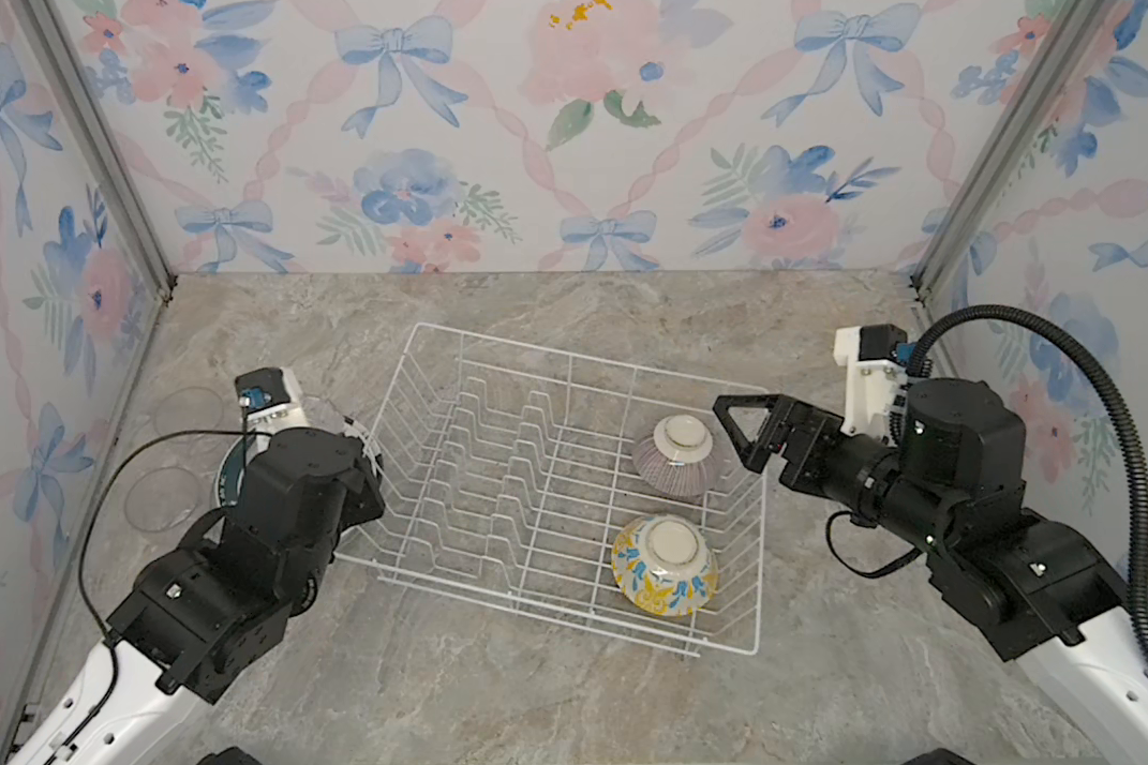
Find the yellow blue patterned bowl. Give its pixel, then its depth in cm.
(665, 565), 85.5 cm
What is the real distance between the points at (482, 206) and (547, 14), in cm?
29.8
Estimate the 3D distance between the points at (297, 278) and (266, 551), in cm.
78.1
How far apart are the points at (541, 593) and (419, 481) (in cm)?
20.0
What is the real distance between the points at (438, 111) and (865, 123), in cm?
55.8
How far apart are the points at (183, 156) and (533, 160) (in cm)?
47.8
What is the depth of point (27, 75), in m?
0.924
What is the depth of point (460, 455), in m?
1.011
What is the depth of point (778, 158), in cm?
109.7
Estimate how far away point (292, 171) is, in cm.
111.5
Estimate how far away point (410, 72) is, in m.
1.003
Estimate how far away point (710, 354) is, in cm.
113.8
